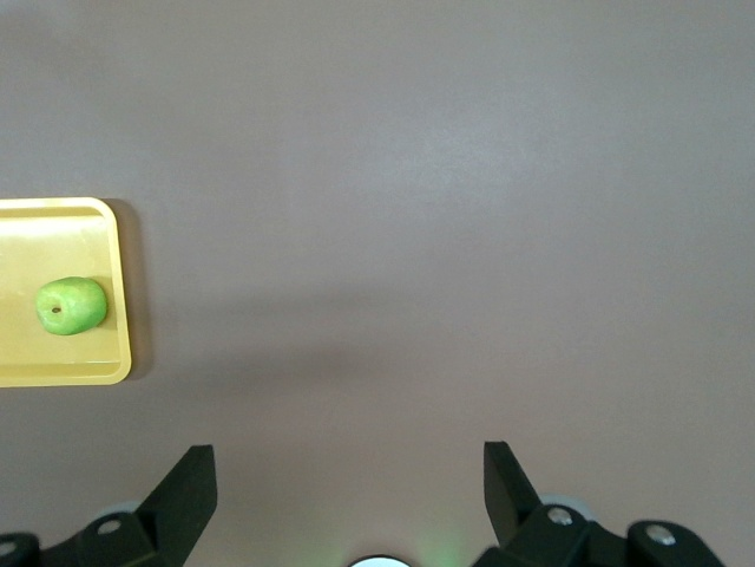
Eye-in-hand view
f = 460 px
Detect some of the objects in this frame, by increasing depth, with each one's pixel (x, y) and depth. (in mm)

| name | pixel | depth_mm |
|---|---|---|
| green apple | [71, 305] | 597 |
| yellow tray | [43, 240] | 644 |

